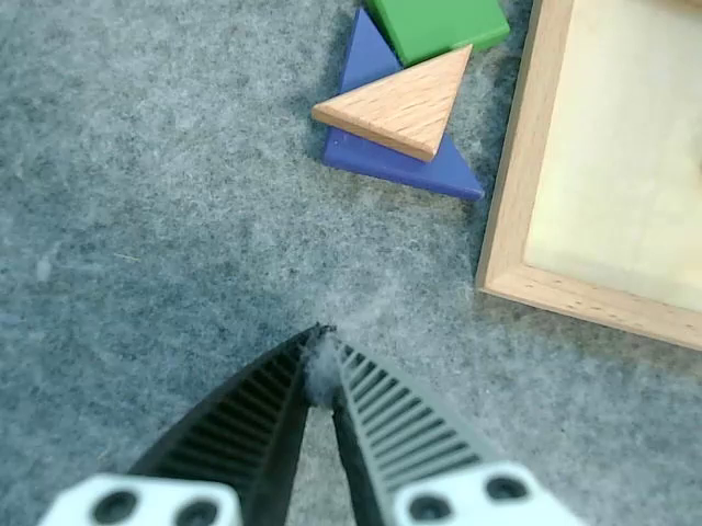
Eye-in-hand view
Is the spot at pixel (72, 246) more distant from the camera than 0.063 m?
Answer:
yep
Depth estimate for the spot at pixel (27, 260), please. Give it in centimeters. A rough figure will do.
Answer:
13 cm
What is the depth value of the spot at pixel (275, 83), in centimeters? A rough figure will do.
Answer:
15 cm
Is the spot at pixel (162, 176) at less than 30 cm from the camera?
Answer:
yep
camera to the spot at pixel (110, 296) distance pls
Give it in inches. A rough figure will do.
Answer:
5 in
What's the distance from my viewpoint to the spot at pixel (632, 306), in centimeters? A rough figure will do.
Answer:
14 cm
